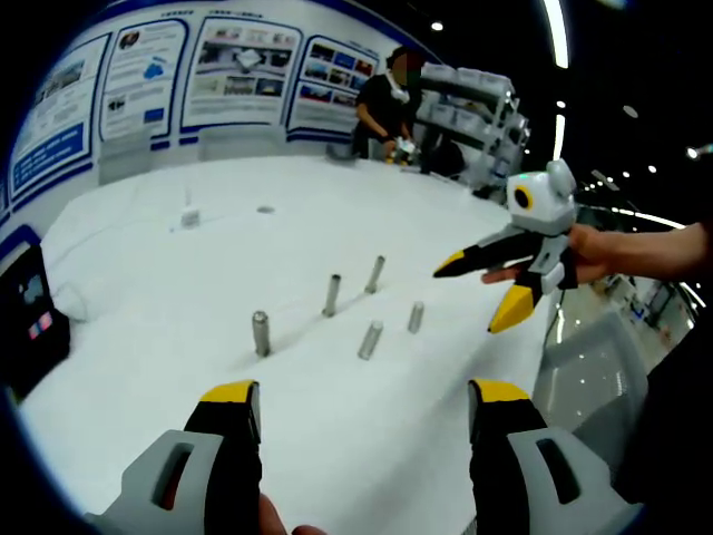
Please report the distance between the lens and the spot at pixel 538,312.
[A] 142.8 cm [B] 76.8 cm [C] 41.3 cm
C
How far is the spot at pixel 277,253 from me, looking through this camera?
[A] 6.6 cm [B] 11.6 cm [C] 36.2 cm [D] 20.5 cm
C
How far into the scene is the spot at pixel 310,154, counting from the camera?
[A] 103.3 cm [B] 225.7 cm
B
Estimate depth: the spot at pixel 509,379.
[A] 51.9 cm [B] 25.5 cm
B
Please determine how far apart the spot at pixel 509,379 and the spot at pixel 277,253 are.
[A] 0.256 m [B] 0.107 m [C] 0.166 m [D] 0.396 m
D
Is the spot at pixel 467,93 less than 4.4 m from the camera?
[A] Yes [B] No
A
